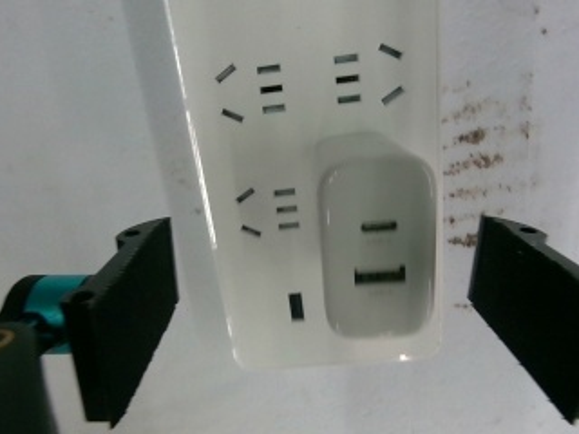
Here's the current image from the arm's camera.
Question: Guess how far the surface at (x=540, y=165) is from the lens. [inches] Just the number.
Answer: 6.4

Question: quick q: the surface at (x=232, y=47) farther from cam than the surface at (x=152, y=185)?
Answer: No

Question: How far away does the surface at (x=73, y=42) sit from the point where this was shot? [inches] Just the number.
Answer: 6.1

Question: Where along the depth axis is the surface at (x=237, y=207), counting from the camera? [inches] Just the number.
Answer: 5.7

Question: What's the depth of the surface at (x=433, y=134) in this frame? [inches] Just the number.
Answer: 5.3

